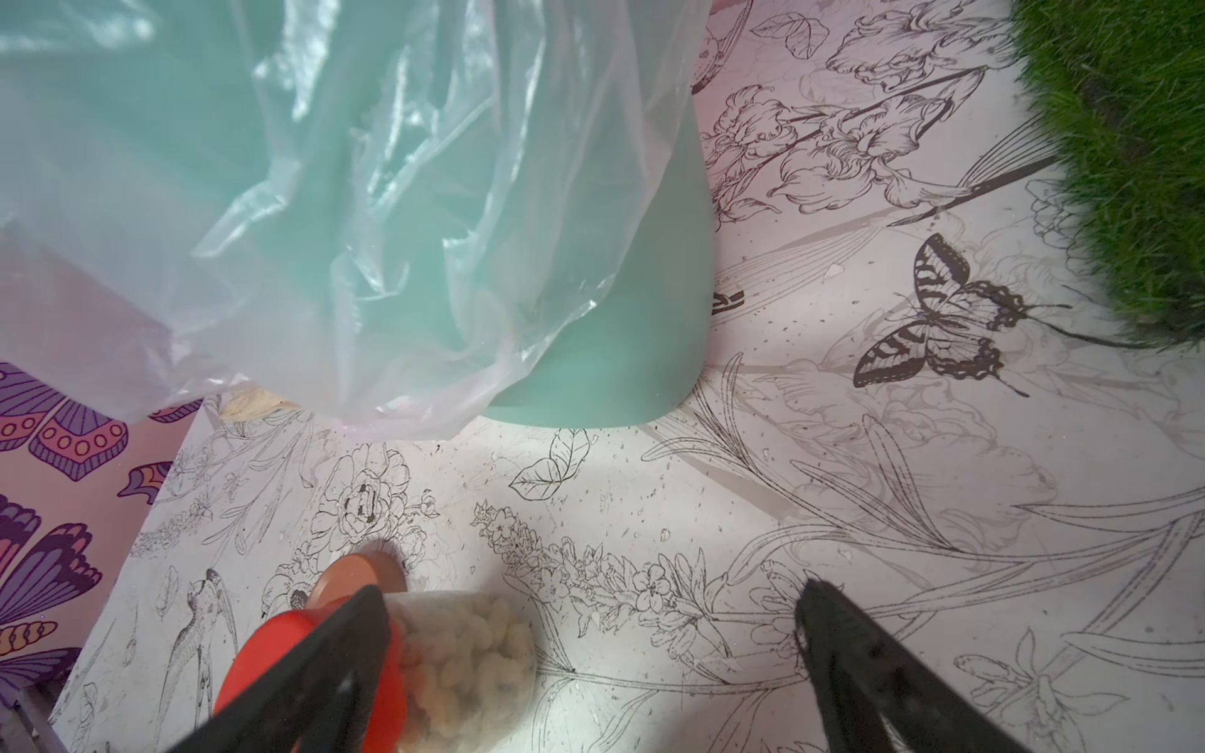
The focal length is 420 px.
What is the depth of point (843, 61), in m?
0.299
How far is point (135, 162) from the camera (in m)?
0.063
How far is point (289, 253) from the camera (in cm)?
8.1
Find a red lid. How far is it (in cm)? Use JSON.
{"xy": [290, 625], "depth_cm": 15.5}
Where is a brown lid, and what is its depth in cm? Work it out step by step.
Position in the image: (370, 568)
Edge pixels: (316, 584), (401, 568)
Span in pixels = √((401 - 316)² + (584 - 568)²) = 86 px
Physical span ≈ 6.6 cm
Depth = focal length × physical span / span in pixels = 420 × 6.6 / 86 = 32.2 cm
